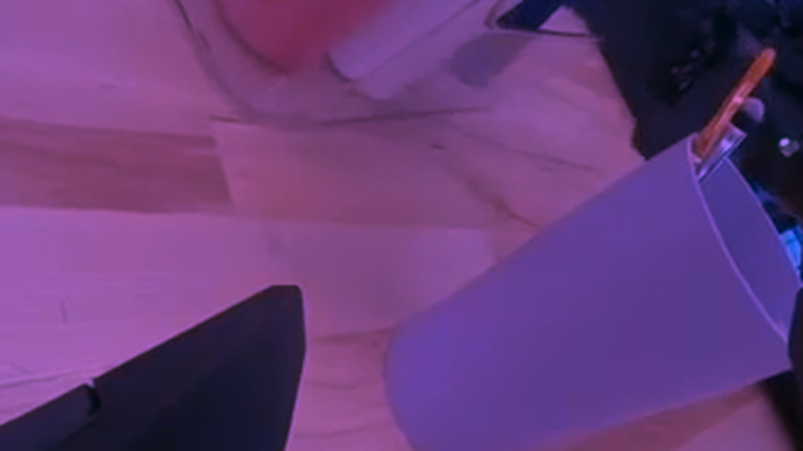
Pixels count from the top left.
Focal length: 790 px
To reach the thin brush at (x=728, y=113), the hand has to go right.
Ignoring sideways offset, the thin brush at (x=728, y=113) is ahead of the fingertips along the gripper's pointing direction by 13.9 cm.
